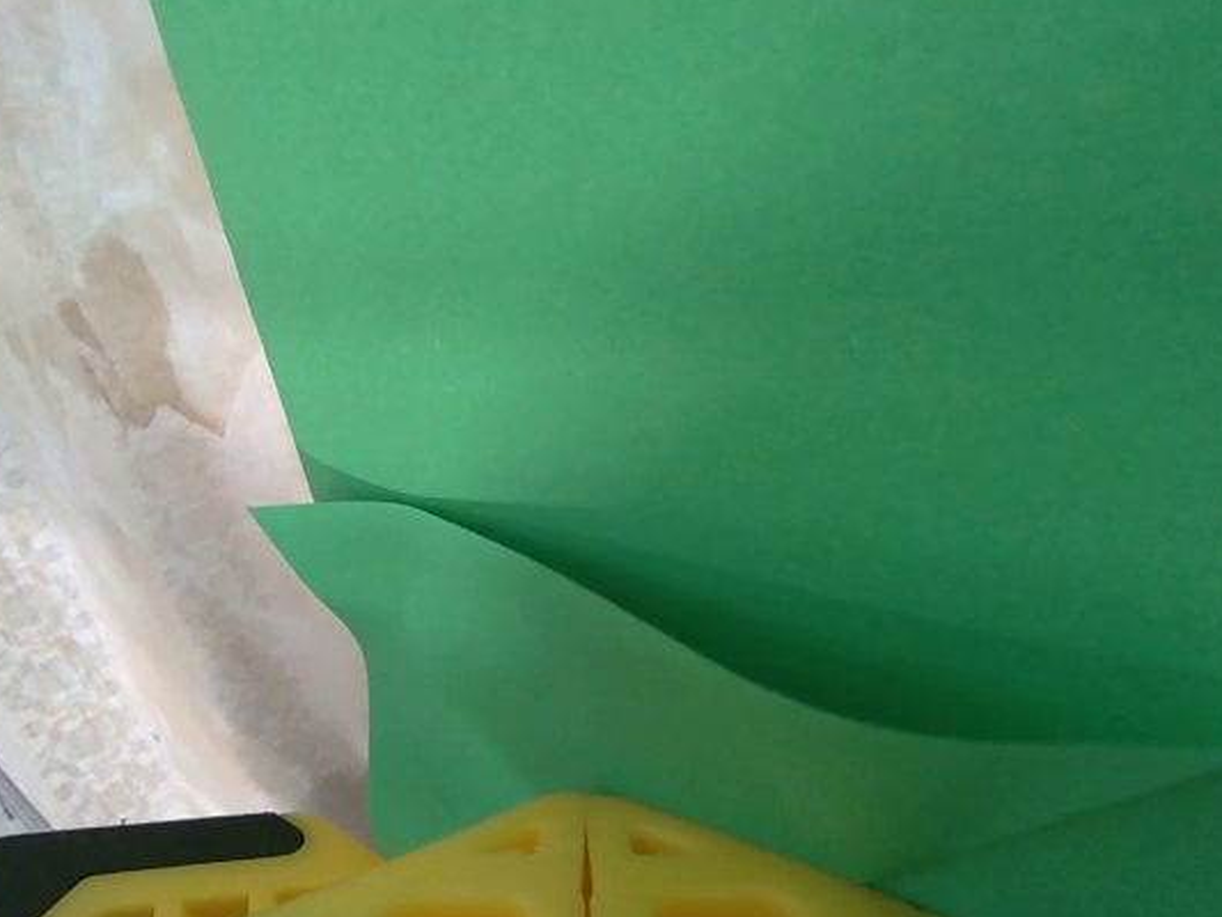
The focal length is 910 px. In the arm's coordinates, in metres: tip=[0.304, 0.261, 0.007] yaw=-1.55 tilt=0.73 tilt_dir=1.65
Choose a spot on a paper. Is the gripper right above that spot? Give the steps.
Paper: pixel (613, 693)
Spot straight below the gripper: (597, 834)
Offset right in the picture ≈ 0.003 m
Offset up in the picture ≈ 0.023 m
Picture right, in the arm's axes = (cos(yaw), sin(yaw)) = (cos(-1.55), sin(-1.55)) = (0.021, -1.000)
Picture up, in the arm's axes = (-sin(yaw), cos(yaw)) = (1.000, 0.021)
Move = offset right * picture right + offset up * picture up = 0.003 * (0.021, -1.000) + 0.023 * (1.000, 0.021) = (0.023, -0.003) m
New position = tip + move = (0.304, 0.261) + (0.023, -0.003) = (0.327, 0.258) m
Length of the move = sqrt(0.023^2 + (-0.003)^2) = 0.023 m
Lined up (within 0.02 m)? 0.023 >= 0.02, so no
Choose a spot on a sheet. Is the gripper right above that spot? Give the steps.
Sheet: pixel (819, 234)
Spot straight below the gripper: (597, 834)
Offset right in the picture ≈ 0.018 m
Offset up in the picture ≈ 0.065 m
Picture right, in the arm's axes = (cos(yaw), sin(yaw)) = (cos(-1.55), sin(-1.55)) = (0.021, -1.000)
Picture up, in the arm's axes = (-sin(yaw), cos(yaw)) = (1.000, 0.021)
Move = offset right * picture right + offset up * picture up = 0.018 * (0.021, -1.000) + 0.065 * (1.000, 0.021) = (0.065, -0.017) m
New position = tip + move = (0.304, 0.261) + (0.065, -0.017) = (0.369, 0.244) m
Length of the move = sqrt(0.065^2 + (-0.017)^2) = 0.067 m
Lined up (within 0.02 m)? 0.067 >= 0.02, so no
